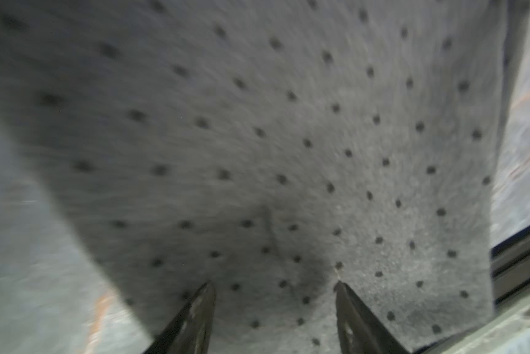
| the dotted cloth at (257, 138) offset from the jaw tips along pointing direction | 32 mm |
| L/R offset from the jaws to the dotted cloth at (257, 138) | 7 mm left |
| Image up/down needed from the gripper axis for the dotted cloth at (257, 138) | up |
